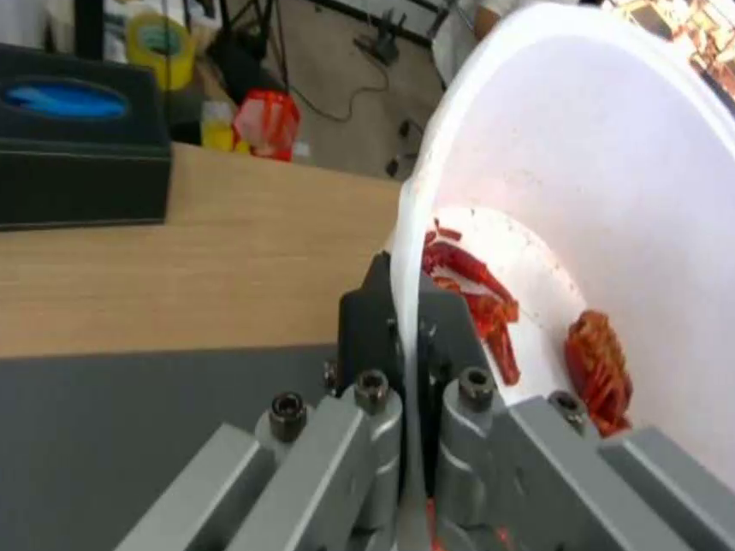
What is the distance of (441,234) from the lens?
8.11 inches

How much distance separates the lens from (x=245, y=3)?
7.216 feet

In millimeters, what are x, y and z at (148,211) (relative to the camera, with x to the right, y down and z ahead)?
(-274, -60, 509)

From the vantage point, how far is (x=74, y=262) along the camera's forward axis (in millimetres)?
458

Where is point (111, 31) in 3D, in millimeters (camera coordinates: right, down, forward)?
(-516, -370, 818)

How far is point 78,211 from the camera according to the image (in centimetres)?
46.2

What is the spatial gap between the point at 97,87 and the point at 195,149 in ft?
0.542

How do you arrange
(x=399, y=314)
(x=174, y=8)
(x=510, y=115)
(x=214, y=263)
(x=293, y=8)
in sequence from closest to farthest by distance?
(x=399, y=314)
(x=510, y=115)
(x=214, y=263)
(x=174, y=8)
(x=293, y=8)

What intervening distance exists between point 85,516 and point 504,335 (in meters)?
0.381

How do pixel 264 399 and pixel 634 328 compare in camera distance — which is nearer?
pixel 634 328

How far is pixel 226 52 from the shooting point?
1894 millimetres

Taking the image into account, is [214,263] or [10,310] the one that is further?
[214,263]

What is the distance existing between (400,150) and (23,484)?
234.2 cm

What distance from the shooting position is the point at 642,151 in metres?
0.200

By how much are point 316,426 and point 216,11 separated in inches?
85.90

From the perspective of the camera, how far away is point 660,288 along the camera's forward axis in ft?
0.706

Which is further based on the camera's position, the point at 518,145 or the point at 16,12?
the point at 16,12

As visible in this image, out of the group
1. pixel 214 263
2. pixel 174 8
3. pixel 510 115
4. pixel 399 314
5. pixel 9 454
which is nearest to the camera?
pixel 399 314

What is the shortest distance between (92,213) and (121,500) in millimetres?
252

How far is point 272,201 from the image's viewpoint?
0.648m

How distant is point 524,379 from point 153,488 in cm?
36.0

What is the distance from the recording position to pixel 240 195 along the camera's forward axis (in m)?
0.623

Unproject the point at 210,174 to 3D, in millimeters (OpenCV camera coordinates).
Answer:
(-236, -114, 615)
